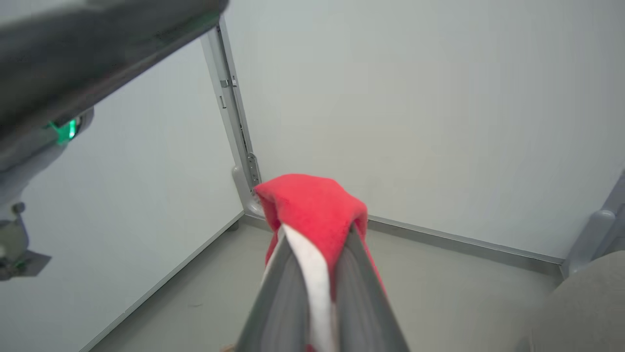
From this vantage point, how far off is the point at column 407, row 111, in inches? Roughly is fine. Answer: 23 in, roughly.
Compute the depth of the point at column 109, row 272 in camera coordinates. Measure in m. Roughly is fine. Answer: It's 0.51 m away.
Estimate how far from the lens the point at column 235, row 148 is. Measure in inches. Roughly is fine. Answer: 30 in.
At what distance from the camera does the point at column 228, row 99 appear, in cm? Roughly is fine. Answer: Roughly 76 cm from the viewpoint.
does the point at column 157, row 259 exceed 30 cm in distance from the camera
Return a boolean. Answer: True
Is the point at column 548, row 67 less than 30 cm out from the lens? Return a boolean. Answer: False
